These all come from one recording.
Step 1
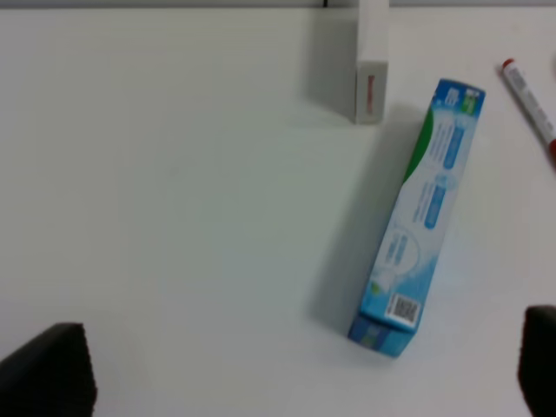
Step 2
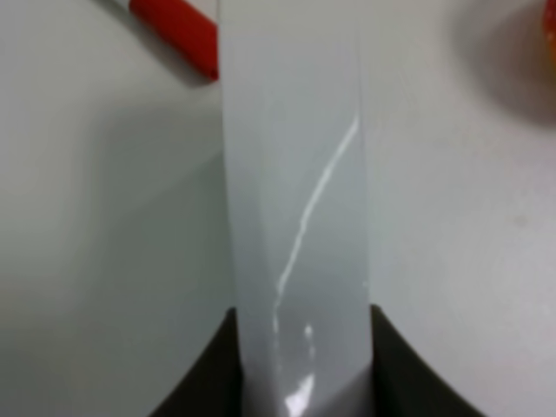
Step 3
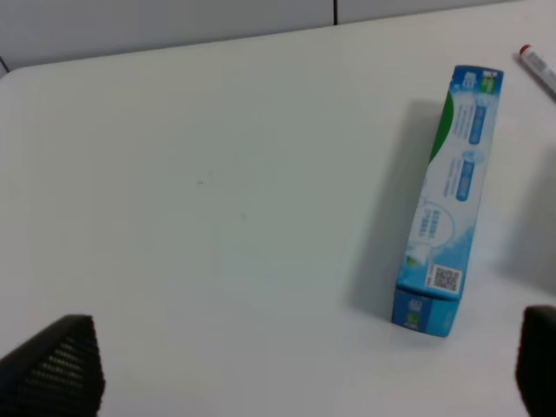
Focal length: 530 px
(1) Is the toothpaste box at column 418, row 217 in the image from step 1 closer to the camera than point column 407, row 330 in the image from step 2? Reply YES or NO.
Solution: NO
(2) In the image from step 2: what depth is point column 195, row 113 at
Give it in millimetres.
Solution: 176 mm
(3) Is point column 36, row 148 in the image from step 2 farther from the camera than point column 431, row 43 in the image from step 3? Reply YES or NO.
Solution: NO
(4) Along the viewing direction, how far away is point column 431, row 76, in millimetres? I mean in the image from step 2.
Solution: 185 mm
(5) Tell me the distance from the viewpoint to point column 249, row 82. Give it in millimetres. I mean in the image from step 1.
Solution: 528 mm
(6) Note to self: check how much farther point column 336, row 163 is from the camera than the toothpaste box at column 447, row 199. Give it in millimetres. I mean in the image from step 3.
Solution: 103 mm
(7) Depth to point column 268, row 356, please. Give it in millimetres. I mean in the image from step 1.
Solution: 384 mm
